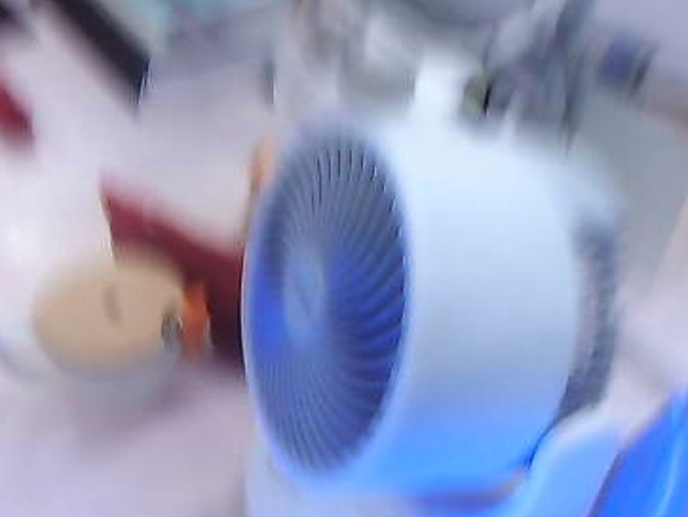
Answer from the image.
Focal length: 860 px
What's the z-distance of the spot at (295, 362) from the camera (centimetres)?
about 49.1 cm
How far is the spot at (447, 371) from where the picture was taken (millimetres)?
about 389 mm
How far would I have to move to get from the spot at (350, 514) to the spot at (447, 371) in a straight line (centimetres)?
about 23.8 cm
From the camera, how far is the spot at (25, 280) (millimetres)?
about 792 mm
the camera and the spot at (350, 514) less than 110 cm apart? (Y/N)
Y
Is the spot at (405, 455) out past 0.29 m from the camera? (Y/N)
Y
